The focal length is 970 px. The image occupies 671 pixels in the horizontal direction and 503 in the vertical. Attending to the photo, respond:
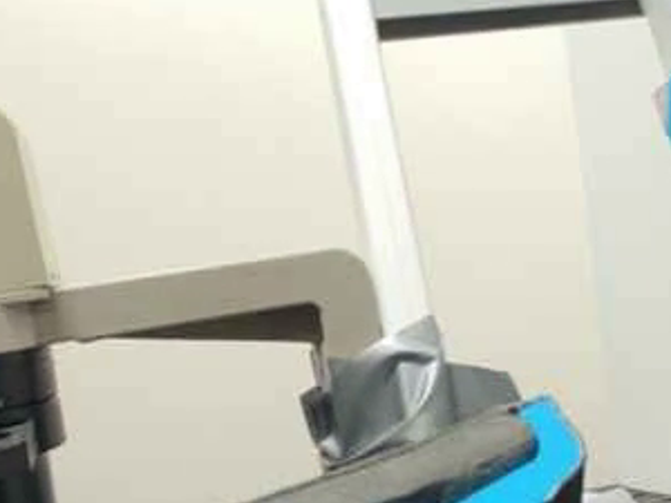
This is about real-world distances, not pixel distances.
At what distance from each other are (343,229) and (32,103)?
32.9cm

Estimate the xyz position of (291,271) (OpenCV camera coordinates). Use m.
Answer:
(-0.016, 0.008, 0.367)

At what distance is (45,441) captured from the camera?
1.172 ft

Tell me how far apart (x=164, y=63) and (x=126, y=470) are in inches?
16.85

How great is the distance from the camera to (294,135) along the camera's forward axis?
1038 mm

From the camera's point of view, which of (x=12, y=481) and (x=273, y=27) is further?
(x=273, y=27)

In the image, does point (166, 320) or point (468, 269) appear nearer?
point (166, 320)

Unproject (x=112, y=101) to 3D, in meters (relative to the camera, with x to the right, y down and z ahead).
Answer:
(-0.221, -0.150, 1.023)

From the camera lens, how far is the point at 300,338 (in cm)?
38.2

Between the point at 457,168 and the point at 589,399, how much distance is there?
313 millimetres

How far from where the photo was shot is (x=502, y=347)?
44.13 inches

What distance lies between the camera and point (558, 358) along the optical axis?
1124mm

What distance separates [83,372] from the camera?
1065mm

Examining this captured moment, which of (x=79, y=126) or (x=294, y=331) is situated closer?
(x=294, y=331)

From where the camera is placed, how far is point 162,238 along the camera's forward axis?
1017 millimetres

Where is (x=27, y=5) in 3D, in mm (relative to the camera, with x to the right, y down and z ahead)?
(-300, -242, 1022)

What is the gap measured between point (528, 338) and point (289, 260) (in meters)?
0.802

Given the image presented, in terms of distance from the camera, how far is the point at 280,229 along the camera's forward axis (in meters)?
1.029

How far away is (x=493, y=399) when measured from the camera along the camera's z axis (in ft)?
1.079

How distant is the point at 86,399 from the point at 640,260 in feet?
2.069

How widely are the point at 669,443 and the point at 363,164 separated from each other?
39.0 centimetres
